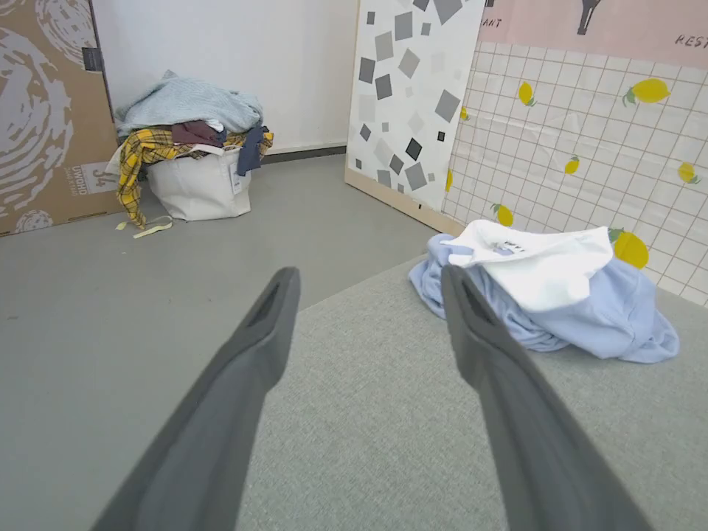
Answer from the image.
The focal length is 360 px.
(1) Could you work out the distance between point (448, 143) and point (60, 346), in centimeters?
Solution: They're about 119.5 centimeters apart.
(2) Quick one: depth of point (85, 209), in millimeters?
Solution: I'd say 1229 millimeters.
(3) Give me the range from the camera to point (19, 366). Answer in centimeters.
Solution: The camera is 73.9 centimeters from point (19, 366).
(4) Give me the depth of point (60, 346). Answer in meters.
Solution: Point (60, 346) sits about 0.791 meters away.
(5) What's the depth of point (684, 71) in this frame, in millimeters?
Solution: I'd estimate 690 millimeters.
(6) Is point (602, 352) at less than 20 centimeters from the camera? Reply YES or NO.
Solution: NO
